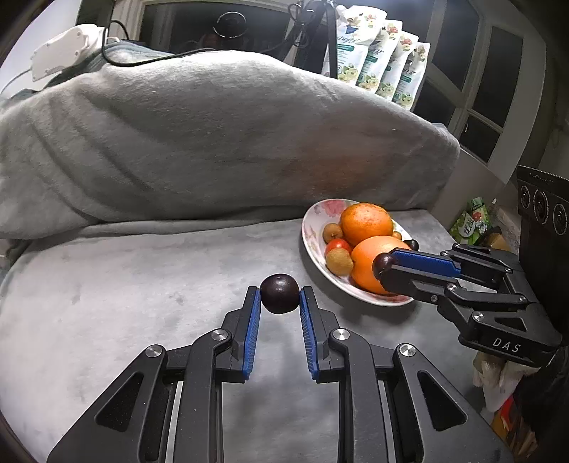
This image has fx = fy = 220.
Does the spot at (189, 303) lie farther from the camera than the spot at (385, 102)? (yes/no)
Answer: No
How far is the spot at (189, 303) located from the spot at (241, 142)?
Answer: 16.1 cm
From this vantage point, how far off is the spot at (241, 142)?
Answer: 19.6 cm
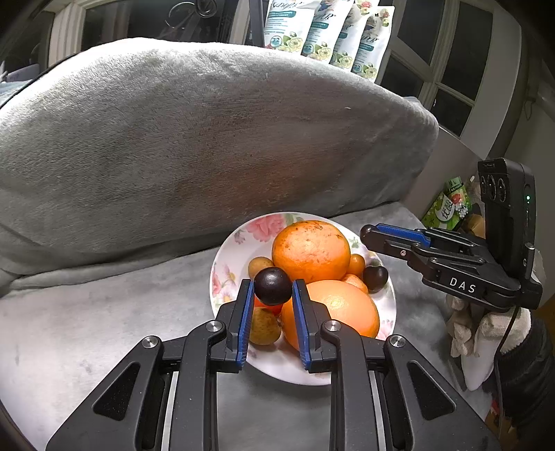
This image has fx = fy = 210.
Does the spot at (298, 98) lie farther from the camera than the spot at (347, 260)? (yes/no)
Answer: No
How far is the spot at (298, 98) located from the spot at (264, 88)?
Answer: 3.1 cm
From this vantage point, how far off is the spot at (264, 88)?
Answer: 12.7 cm
